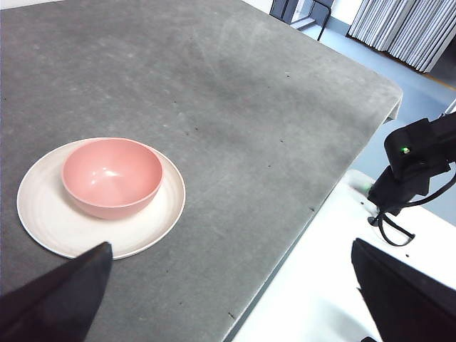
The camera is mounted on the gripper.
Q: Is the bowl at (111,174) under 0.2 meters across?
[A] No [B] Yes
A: B
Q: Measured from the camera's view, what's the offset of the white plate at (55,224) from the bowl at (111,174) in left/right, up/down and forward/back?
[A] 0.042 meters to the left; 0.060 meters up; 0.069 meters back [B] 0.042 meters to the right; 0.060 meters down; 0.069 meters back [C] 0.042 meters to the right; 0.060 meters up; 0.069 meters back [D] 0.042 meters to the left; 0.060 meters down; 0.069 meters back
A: D
